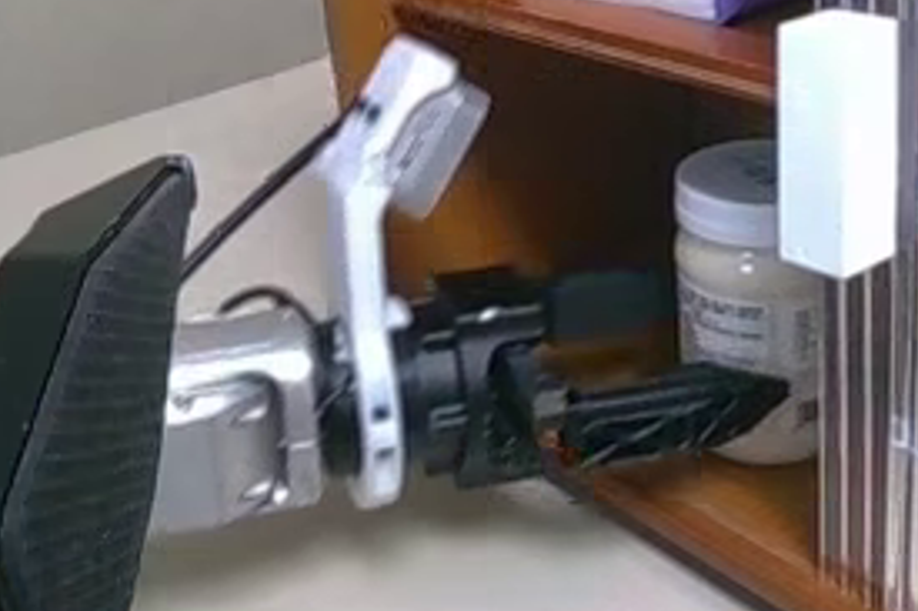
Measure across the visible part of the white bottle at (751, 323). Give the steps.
Actual span: about 9.3 cm
Edges: (741, 141), (760, 461)
Span in the image = sqrt((760 - 741)^2 + (461 - 141)^2) = 321 px
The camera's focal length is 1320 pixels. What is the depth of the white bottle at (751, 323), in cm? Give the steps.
Distance from the camera = focal length * actual span / span in the image = 1320 * 9.3 / 321 = 38.2 cm
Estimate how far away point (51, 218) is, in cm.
9.5
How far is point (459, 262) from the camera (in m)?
0.481
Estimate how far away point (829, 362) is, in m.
0.319
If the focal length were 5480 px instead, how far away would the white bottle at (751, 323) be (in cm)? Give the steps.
Distance from the camera = focal length * actual span / span in the image = 5480 * 9.3 / 321 = 158.8 cm
